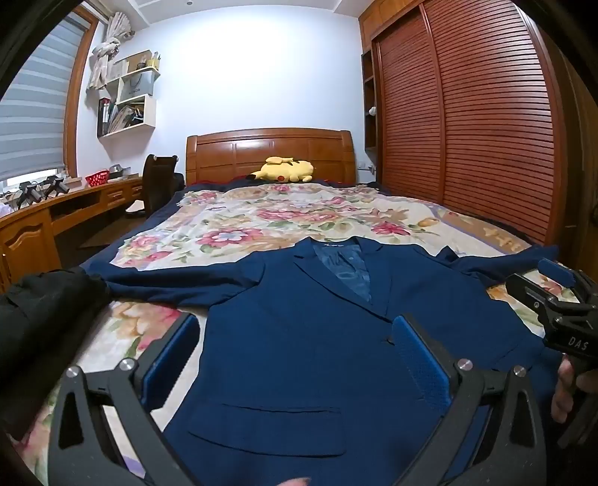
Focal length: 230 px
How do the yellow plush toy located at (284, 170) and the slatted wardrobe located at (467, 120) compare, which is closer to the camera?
slatted wardrobe
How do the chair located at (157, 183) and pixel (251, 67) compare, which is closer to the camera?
chair located at (157, 183)
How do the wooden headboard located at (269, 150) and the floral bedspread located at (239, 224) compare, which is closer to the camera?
floral bedspread
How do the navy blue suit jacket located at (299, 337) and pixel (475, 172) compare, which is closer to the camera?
navy blue suit jacket located at (299, 337)
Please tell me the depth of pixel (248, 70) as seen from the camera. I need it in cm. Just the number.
159.4
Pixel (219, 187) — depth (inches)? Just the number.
62.0
